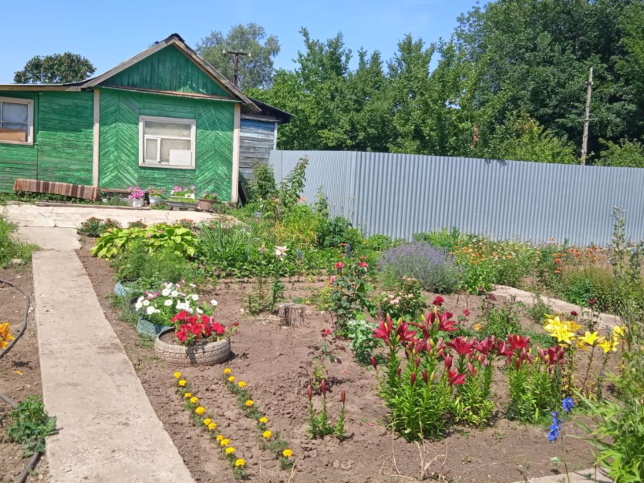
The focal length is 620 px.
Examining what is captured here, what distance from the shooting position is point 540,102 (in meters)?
30.1

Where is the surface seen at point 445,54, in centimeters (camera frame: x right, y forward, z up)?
(397, 2008, 603)

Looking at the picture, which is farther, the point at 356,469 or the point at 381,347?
the point at 381,347

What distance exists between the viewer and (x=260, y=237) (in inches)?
378

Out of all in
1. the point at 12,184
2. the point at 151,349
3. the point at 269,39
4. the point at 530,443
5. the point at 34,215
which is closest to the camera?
the point at 530,443

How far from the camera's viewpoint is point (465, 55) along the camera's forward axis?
20340 millimetres

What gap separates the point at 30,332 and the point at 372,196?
7.68 m

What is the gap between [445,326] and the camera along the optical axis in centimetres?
425

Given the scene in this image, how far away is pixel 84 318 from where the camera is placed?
18.9ft

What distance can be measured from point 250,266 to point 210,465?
186 inches

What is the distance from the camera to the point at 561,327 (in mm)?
4313

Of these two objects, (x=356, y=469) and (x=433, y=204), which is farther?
(x=433, y=204)

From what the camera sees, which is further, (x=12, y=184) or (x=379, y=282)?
(x=12, y=184)

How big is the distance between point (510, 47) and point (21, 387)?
104 feet

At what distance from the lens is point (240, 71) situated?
185 feet

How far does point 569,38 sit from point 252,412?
32.8m

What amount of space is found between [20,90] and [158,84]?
3064 mm

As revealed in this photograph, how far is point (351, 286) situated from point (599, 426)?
3.07 metres

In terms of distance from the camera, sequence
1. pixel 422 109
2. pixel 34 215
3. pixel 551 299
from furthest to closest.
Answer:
pixel 422 109 > pixel 34 215 > pixel 551 299

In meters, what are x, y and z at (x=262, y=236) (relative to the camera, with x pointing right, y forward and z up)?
(-0.93, 9.68, 0.08)

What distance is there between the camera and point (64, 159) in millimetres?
14243

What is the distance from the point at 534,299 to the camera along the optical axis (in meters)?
7.51

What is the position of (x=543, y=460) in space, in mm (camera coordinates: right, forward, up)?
(1300, 3671, -1289)
